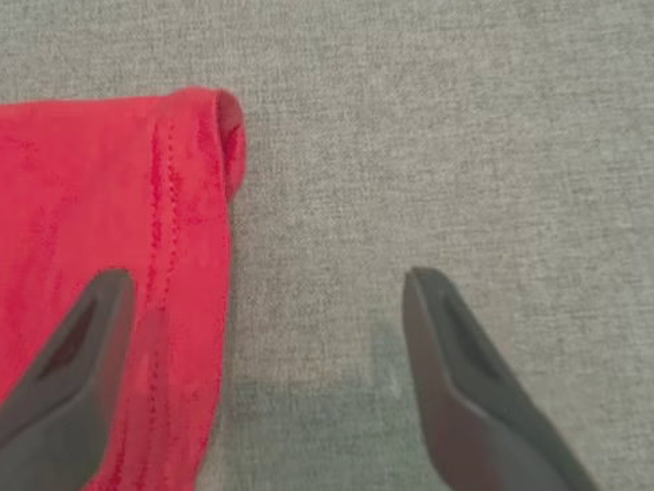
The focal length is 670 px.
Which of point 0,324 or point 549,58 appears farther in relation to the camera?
point 549,58

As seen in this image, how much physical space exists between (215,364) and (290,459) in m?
0.03

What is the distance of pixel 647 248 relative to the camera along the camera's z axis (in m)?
0.16

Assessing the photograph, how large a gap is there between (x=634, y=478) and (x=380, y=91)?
0.10 metres

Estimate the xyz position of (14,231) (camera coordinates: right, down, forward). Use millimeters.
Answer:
(-72, -3, 145)

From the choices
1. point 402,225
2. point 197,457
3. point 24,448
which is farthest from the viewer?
point 402,225

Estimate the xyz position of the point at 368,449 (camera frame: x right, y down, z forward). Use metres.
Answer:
(0.008, 0.042, 0.140)

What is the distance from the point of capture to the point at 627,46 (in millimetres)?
171

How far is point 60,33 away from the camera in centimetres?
16.8

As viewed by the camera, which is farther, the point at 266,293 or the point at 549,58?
the point at 549,58

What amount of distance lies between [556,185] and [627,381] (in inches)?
1.78

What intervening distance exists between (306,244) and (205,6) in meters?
0.07

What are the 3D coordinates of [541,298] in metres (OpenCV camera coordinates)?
(0.046, 0.012, 0.151)

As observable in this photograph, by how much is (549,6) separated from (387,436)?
11.5 centimetres

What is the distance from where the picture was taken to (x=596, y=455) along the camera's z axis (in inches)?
5.62

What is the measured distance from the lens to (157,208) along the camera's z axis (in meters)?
0.14

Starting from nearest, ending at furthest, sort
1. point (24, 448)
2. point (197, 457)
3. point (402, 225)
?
point (24, 448) → point (197, 457) → point (402, 225)

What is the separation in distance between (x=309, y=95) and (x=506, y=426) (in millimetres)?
107

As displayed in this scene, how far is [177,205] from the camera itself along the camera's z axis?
143 mm

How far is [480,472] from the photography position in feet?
0.25

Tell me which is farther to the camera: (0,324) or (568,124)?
(568,124)

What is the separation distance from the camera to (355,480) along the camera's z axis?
138mm

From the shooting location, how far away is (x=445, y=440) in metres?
0.09
